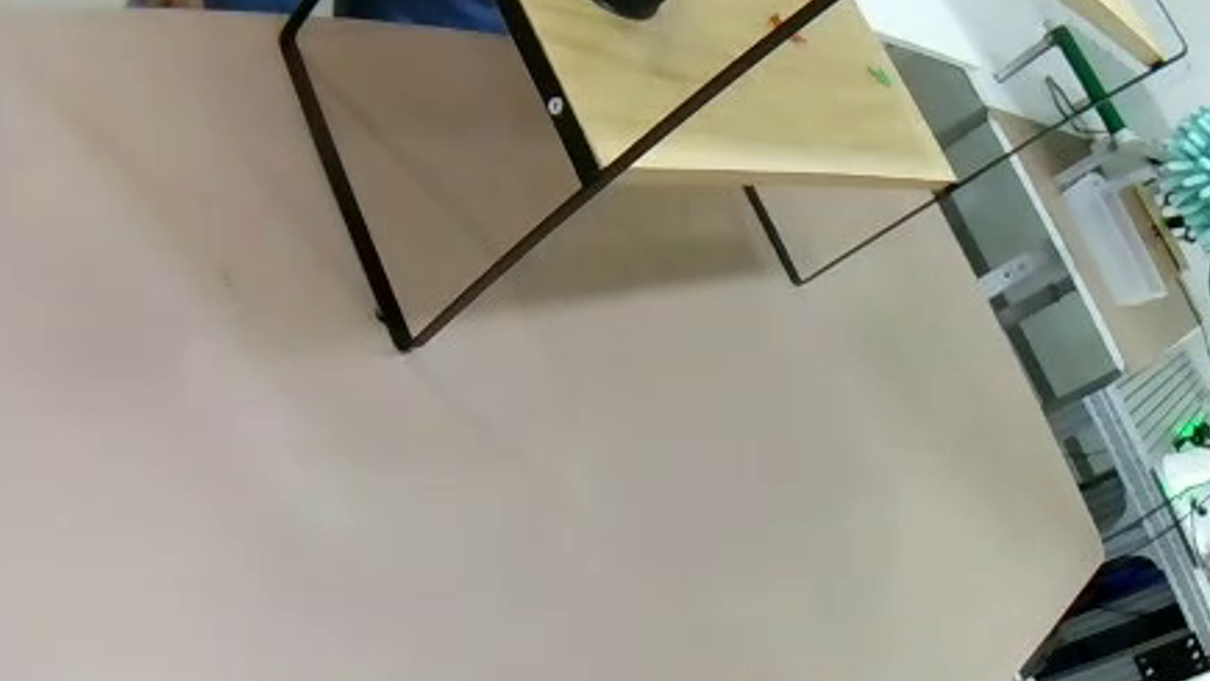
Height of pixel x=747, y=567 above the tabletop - 0.0 in.
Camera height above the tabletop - 15.0 in.
